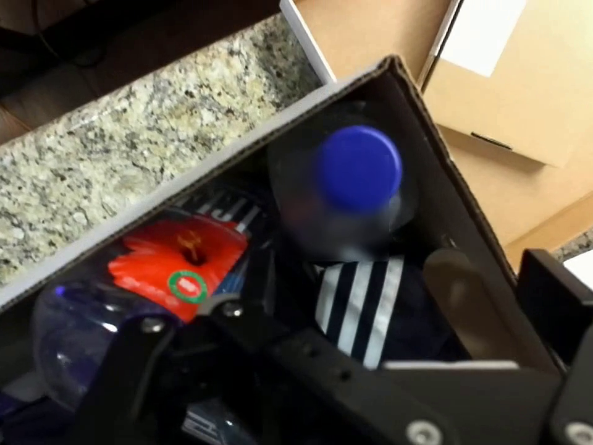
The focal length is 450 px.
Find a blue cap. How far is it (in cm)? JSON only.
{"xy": [360, 167], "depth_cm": 15.3}
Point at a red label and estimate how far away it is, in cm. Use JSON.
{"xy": [180, 259], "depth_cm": 18.9}
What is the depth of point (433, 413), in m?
0.073
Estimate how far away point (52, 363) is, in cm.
18.0
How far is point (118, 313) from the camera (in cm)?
17.1
